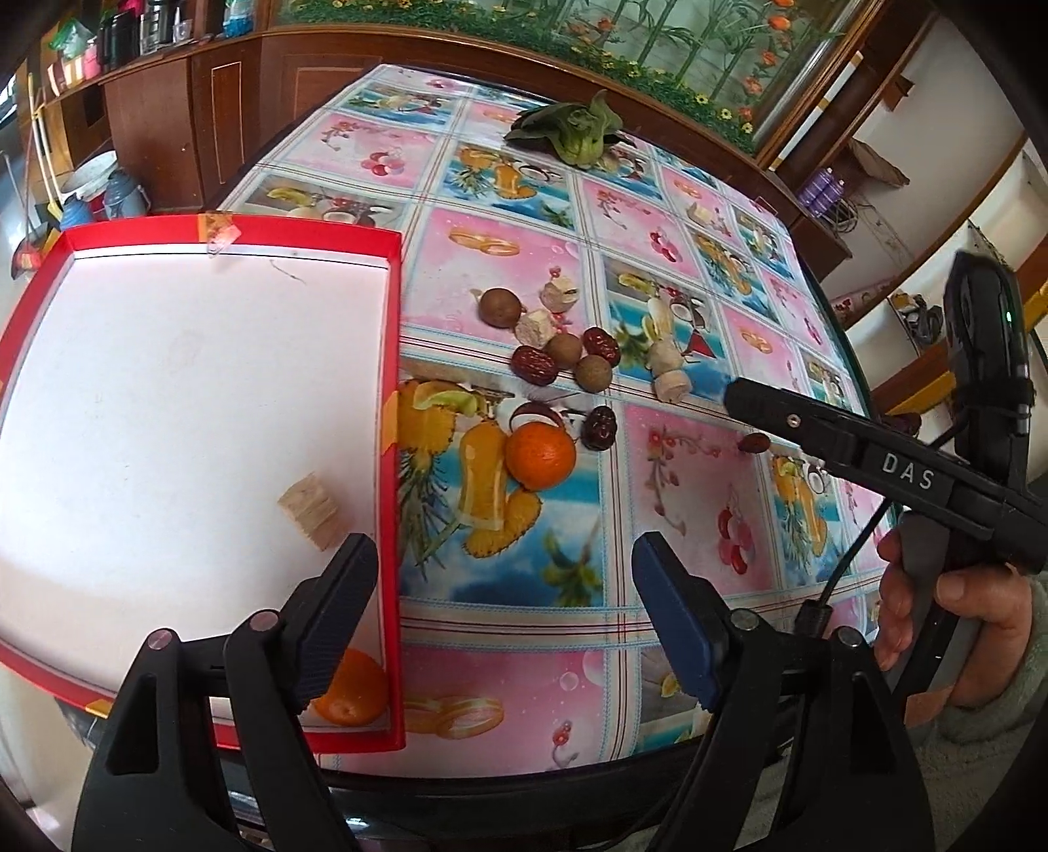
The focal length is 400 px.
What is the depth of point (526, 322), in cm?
23.4
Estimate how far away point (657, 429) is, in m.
0.251
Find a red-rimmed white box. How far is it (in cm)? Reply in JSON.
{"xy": [176, 383], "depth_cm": 15.3}
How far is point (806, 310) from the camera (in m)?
0.465
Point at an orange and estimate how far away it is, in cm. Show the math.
Pixel: (540, 451)
Endpoints: (515, 430), (564, 479)
Size in the image = sqrt((564 - 515)**2 + (479 - 430)**2) = 69 px
Real size ~ 3.3 cm
Depth = focal length * real size / size in the image = 400 * 3.3 / 69 = 19.1 cm
